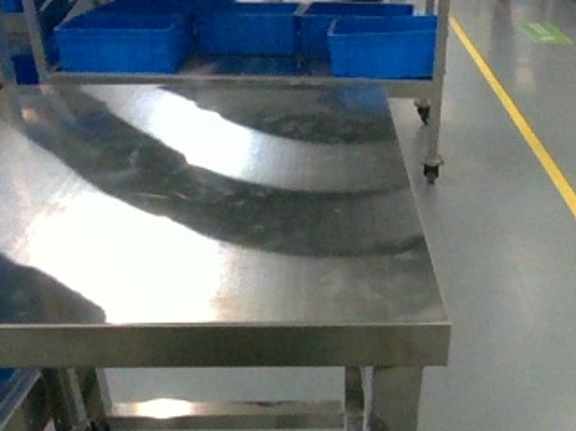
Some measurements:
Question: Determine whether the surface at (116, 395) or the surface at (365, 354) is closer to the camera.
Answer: the surface at (365, 354)

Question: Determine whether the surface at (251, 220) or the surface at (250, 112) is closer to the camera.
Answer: the surface at (251, 220)

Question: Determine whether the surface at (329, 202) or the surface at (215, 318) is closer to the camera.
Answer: the surface at (215, 318)

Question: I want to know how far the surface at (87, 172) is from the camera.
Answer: ~76.6 centimeters

